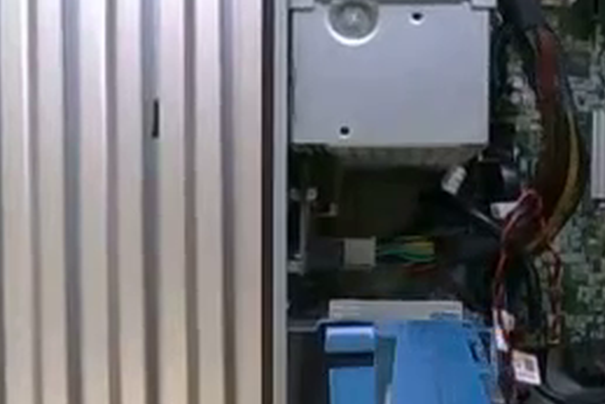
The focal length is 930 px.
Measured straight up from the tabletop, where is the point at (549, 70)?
9 cm.

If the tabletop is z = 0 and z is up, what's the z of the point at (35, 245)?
0 cm.

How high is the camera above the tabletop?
46 cm.

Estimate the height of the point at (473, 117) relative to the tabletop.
17 cm.

